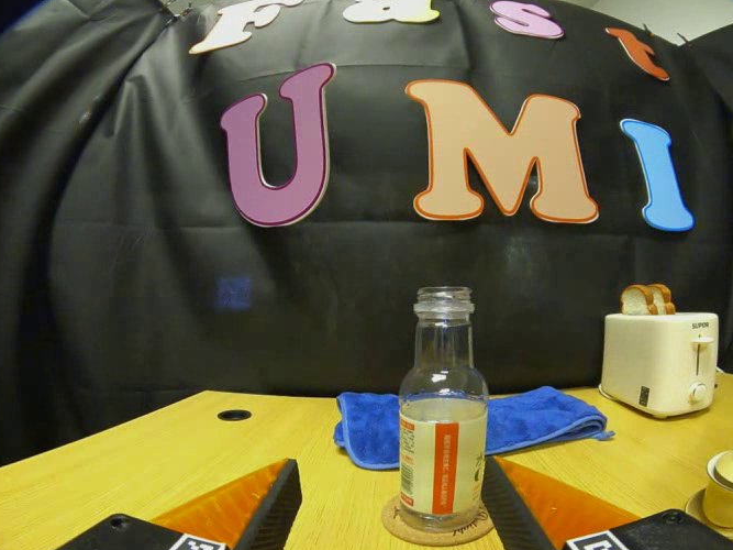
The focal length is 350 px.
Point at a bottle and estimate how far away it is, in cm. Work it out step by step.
Pixel: (446, 386)
Endpoints: (399, 409), (486, 409)
Size in the image = 486 - 399 = 87 px
True size ~ 5.2 cm
Depth = focal length * true size / size in the image = 350 * 5.2 / 87 = 20.9 cm
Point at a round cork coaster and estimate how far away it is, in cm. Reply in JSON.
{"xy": [426, 538], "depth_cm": 18.8}
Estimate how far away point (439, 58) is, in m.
0.493
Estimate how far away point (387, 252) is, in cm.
54.2
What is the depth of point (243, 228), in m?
0.562
